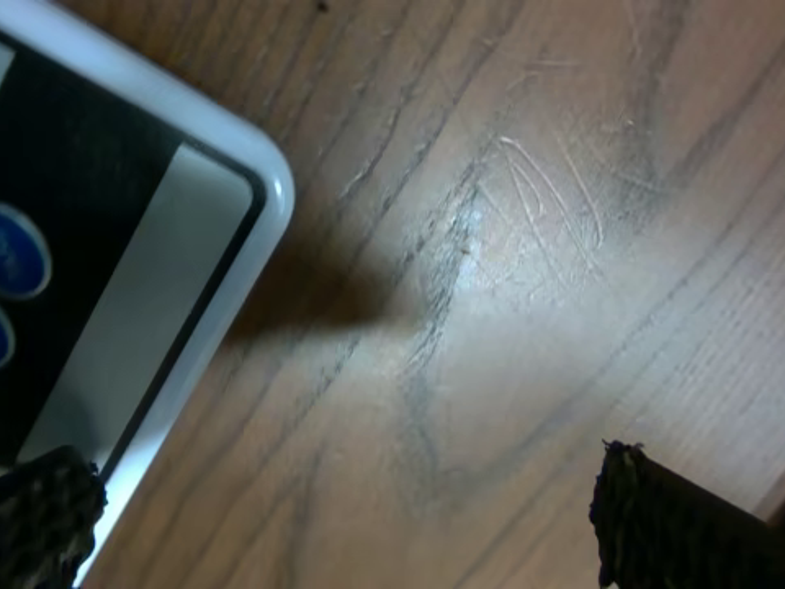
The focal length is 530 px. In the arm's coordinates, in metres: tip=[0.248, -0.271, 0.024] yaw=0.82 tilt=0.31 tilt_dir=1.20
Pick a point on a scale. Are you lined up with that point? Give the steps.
Scale: pixel (59, 203)
Spot straight below the gripper: (307, 392)
Gap right in the image ~ -0.042 m
Gap up in the image ~ 0.050 m
Image right, in the arm's axes = (cos(yaw), sin(yaw)) = (cos(0.82), sin(0.82)) = (0.682, 0.731)
Image up, in the arm's axes = (-sin(yaw), cos(yaw)) = (-0.731, 0.682)
Move = gap right * image right + gap up * image up = -0.042 * (0.682, 0.731) + 0.050 * (-0.731, 0.682) = (-0.065, 0.003) m
Goal = tip + move = (0.248, -0.271) + (-0.065, 0.003) = (0.183, -0.268) m
Length of the move = sqrt((-0.065)**2 + 0.003**2) = 0.065 m
Lined up (within 0.02 m)? 0.065 >= 0.02, so no
